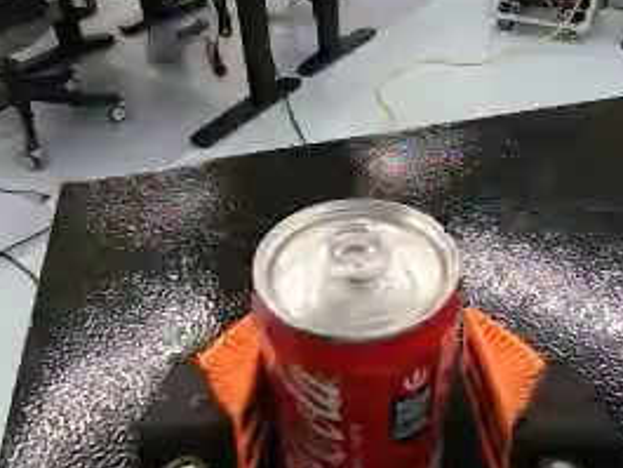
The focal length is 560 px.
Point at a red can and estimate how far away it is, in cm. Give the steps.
Position in the image: (353, 273)
Opposite edges: (269, 366), (454, 366)
Size in pixels = 454 − 269 = 185 px
True size ≈ 5.0 cm
Depth = focal length × true size ÷ size in pixels = 560 × 5.0 ÷ 185 = 15.1 cm
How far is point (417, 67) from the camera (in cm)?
247.1
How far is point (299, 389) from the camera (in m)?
0.150
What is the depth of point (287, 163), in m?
0.385
